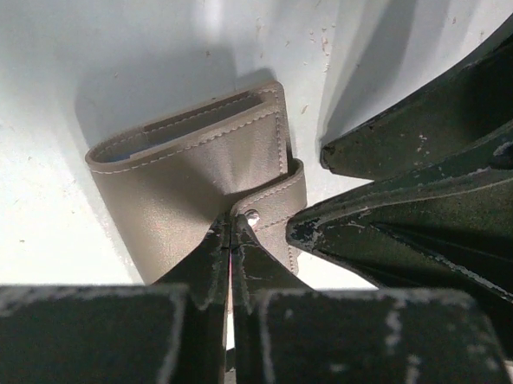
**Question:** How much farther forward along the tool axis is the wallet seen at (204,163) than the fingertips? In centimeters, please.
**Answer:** Something like 0.9 centimeters.

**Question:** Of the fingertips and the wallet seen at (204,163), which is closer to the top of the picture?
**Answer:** The wallet seen at (204,163) is closer to the top edge than the fingertips.

